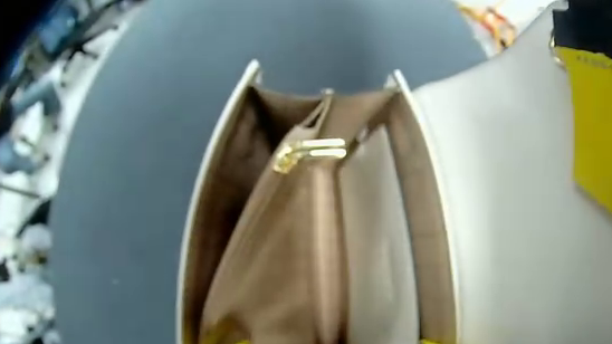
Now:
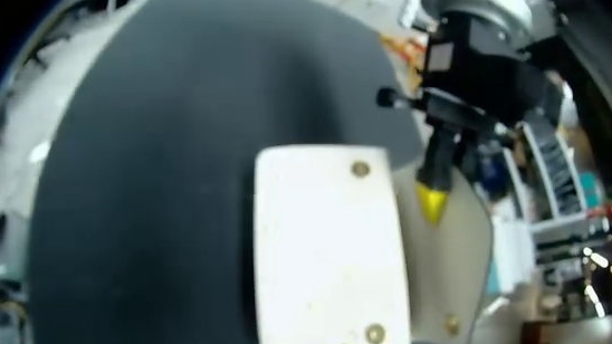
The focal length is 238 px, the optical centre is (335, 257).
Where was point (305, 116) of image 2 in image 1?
[346, 68]
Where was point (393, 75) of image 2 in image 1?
[470, 32]
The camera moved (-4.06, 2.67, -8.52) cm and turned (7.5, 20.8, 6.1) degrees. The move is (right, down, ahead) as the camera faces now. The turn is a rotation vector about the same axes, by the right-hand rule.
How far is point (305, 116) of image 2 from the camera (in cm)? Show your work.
Same point in image 1: (346, 68)
Lens distortion: too large to triangulate
Estimated depth ≈ 29.7 cm
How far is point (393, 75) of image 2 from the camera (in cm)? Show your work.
Same point in image 1: (470, 32)
Lens distortion: too large to triangulate
Estimated depth ≈ 50.0 cm
